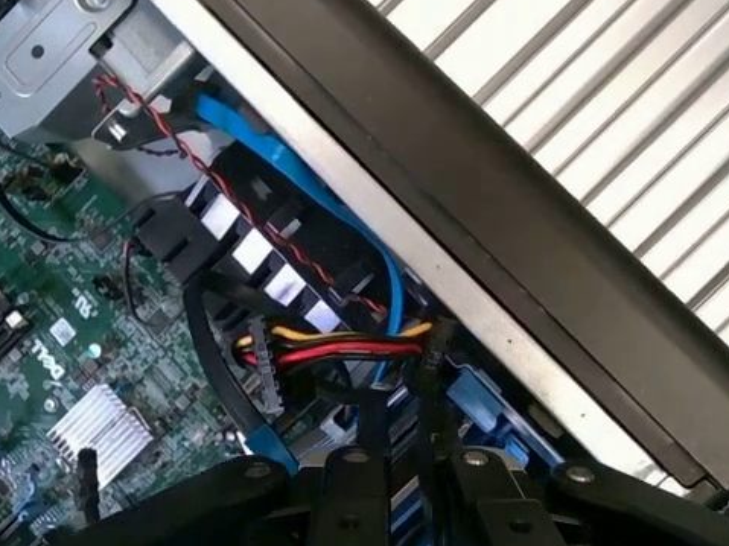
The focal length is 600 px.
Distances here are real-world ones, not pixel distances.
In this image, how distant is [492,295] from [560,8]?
0.806ft

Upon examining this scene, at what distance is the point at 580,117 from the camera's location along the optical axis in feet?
1.111

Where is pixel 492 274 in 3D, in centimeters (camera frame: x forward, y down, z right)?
(16.9, 0.0, 3.6)

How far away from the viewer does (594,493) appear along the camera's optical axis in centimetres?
10.0

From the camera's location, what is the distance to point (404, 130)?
171 millimetres

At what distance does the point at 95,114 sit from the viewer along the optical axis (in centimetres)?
28.5

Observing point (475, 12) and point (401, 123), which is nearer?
point (401, 123)

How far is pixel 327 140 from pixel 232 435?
0.208 meters

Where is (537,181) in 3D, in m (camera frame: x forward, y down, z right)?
(0.170, -0.026, 0.049)

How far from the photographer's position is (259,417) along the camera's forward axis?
0.160 meters

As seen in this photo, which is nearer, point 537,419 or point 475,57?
point 537,419

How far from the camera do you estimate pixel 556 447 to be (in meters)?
0.180

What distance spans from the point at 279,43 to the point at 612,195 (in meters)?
0.232

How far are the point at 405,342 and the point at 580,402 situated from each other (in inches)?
2.01

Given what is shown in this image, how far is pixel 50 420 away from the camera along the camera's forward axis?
0.347 m

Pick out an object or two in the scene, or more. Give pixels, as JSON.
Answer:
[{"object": "cables", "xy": [331, 352]}, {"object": "disk", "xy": [401, 519]}]

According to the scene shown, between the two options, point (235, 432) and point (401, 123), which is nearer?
point (401, 123)

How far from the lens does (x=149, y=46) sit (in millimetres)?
257
